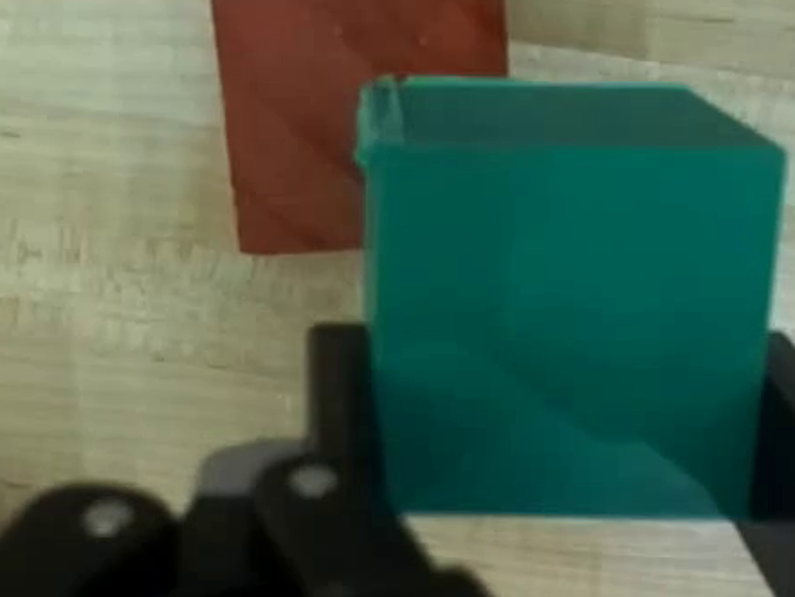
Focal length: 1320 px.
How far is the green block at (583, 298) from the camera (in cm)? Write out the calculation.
True size ≈ 4.5 cm
Edges: (365, 294), (770, 303)
Size in pixels = √((770 − 365)² + (303 − 294)²) = 405 px
Distance from the camera = focal length × true size ÷ size in pixels = 1320 × 4.5 ÷ 405 = 14.7 cm
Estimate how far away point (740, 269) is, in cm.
14.7
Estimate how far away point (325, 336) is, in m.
0.161
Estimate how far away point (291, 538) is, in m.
0.115
